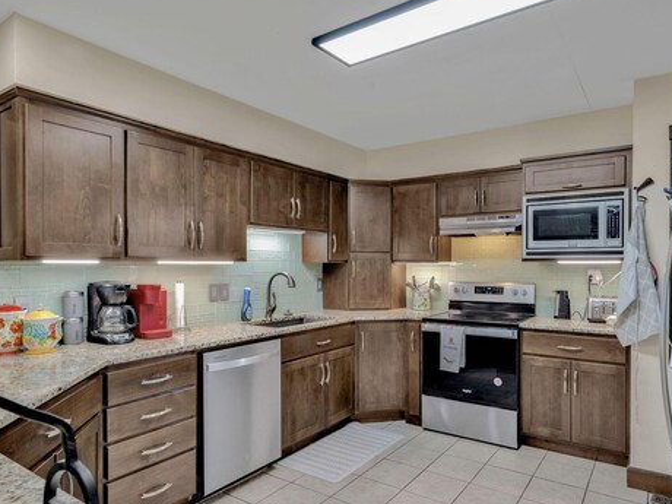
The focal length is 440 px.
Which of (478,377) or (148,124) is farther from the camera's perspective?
(478,377)

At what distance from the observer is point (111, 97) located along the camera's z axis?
8.72ft

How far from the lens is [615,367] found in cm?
285

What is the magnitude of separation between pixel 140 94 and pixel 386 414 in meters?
3.05

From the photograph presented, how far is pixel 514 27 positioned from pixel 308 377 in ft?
8.51

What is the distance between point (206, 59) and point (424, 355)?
8.82ft

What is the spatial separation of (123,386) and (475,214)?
293cm

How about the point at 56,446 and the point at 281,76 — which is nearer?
the point at 56,446

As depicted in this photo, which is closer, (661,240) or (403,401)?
(661,240)

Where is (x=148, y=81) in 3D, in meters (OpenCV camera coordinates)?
(-1.16, -1.06, 2.85)

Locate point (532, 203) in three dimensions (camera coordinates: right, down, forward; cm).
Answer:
(154, -37, 338)

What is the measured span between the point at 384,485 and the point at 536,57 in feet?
9.09

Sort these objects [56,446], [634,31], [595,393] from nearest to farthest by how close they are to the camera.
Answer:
[56,446], [634,31], [595,393]

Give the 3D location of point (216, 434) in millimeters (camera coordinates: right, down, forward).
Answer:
(-691, 1072, 2596)

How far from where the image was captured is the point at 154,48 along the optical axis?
2.63 metres

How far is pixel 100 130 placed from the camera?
98.6 inches

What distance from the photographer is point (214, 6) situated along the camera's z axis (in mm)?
2204

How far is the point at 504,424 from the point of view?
322 centimetres

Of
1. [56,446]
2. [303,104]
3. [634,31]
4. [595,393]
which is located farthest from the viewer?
[303,104]

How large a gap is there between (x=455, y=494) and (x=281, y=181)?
251 centimetres

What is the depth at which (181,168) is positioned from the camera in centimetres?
287

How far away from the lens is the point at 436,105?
134 inches

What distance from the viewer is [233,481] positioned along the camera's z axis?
2.67 meters
